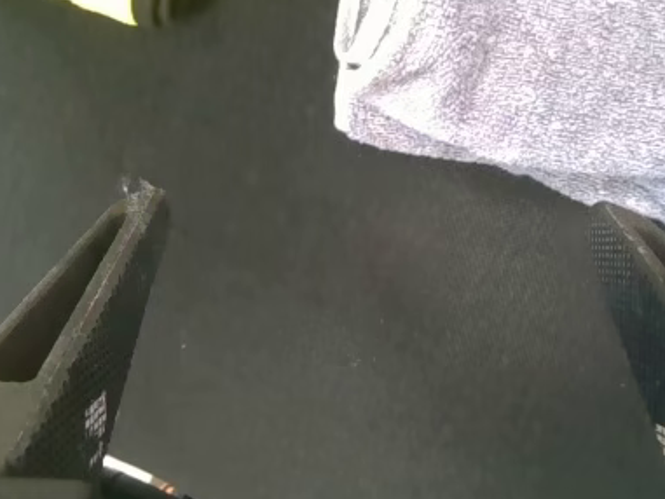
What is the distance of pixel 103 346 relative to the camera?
0.09 metres

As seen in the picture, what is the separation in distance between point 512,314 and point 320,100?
0.415 feet

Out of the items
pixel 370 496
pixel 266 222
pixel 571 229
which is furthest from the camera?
pixel 370 496

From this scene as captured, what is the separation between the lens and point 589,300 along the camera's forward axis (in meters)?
0.24

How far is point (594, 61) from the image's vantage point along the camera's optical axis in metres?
0.17

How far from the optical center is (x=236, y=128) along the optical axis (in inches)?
10.00

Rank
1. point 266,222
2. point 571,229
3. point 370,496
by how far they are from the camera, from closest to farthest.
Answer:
1. point 571,229
2. point 266,222
3. point 370,496

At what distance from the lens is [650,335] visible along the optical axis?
0.327 feet

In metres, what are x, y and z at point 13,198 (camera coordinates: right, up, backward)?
(-0.162, 0.026, -0.285)

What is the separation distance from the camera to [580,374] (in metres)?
0.25

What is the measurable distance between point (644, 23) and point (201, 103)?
0.18m

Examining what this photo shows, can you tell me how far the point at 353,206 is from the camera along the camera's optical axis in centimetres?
25.3

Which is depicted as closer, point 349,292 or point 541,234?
point 541,234

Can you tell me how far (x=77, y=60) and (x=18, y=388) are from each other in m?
0.23

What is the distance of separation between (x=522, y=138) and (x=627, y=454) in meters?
0.17

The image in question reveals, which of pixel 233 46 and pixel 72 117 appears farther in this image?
pixel 72 117

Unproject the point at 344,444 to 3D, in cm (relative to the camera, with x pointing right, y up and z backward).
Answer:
(0.6, -9.6, -28.2)

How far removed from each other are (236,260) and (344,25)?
0.13m

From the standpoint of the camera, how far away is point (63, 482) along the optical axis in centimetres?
6.4

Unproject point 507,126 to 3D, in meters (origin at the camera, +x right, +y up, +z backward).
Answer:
(0.054, 0.038, -0.175)

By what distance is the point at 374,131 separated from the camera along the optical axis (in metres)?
0.23

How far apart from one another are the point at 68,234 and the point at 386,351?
0.17m
